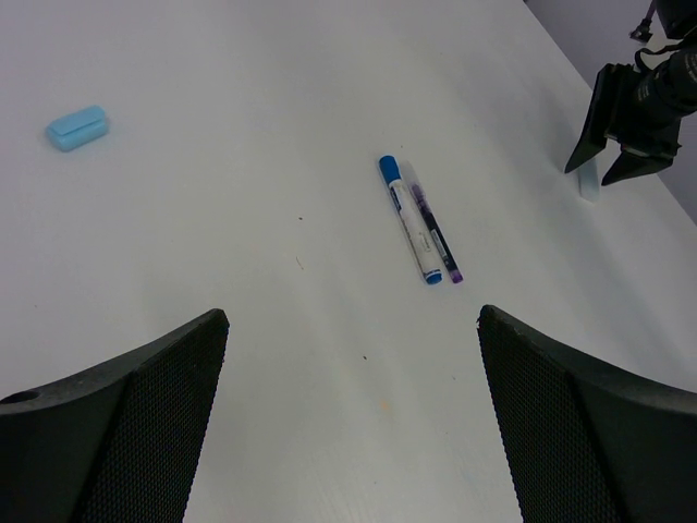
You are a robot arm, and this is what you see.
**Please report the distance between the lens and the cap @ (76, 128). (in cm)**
Around 34.1 cm.

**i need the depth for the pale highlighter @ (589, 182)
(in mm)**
Around 555 mm.

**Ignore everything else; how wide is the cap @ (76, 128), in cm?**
Around 2.5 cm.

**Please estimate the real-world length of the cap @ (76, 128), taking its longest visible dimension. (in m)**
Around 0.046 m.

